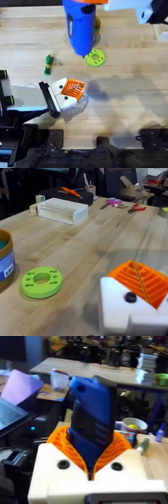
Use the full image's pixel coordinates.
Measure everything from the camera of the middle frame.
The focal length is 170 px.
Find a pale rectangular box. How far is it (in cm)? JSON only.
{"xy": [61, 211], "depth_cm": 68.1}
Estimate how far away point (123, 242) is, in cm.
57.6
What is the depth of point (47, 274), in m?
0.397
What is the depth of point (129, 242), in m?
0.578
